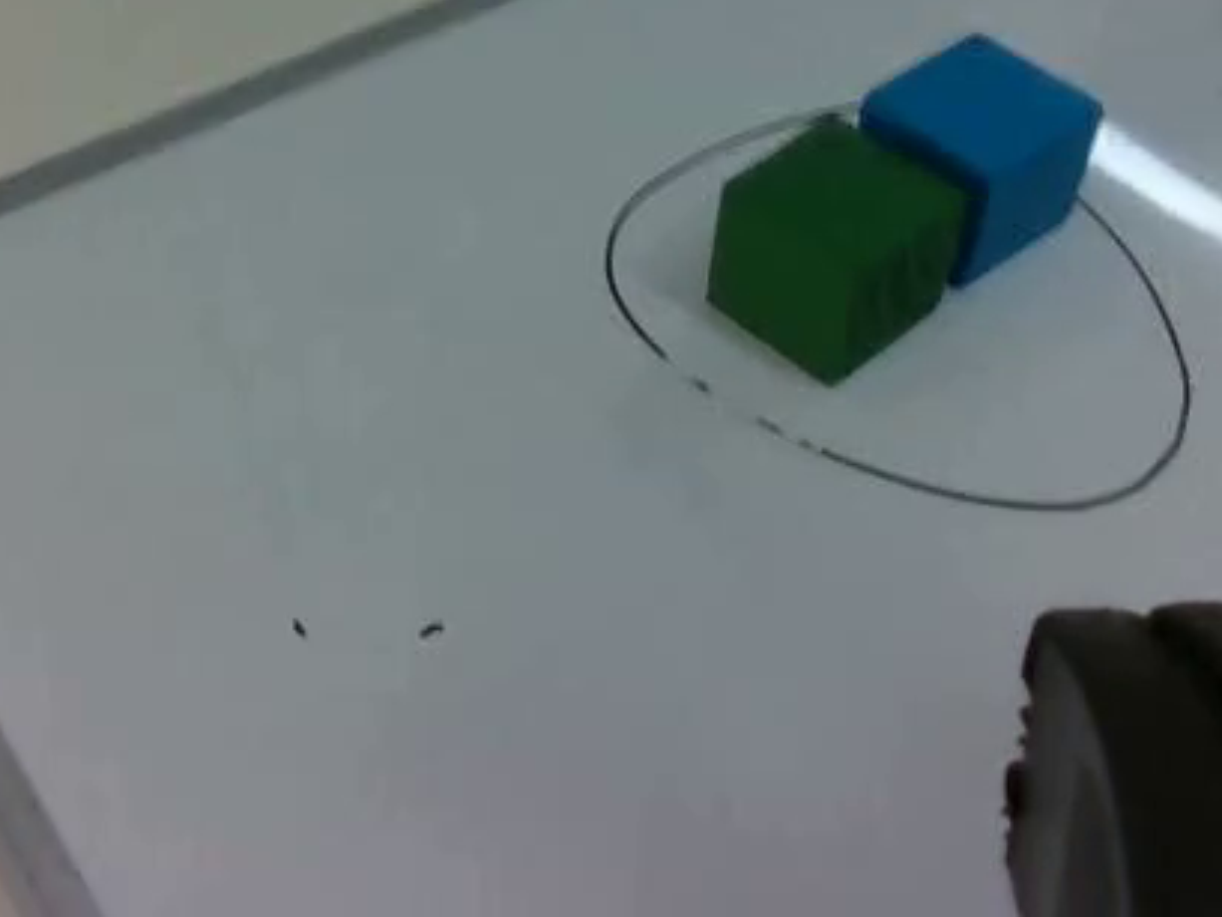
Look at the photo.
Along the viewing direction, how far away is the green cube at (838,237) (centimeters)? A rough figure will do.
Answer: 50
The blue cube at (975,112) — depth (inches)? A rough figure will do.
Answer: 21
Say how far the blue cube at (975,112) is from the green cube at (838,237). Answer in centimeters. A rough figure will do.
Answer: 7
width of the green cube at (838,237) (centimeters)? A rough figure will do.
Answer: 7
